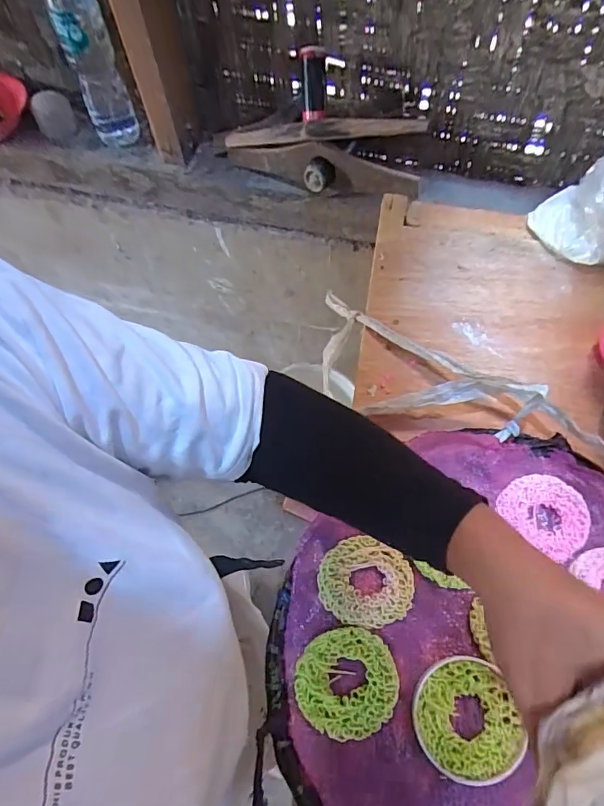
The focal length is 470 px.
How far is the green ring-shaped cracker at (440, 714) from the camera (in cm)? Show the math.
Edges: (470, 656), (470, 787)
Real size ≈ 10.2 cm
Apparent size = 787 − 656 = 131 px
Distance from the camera = focal length × real size / apparent size = 470 × 10.2 / 131 = 36.6 cm
